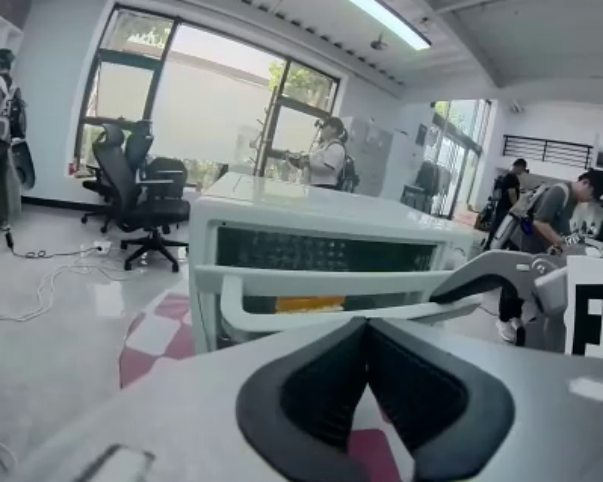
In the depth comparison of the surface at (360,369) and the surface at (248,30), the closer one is the surface at (360,369).
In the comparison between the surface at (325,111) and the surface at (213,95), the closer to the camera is the surface at (213,95).
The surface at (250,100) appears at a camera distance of 9 feet.
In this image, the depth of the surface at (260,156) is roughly 10 feet.
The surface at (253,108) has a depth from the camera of 10 feet.
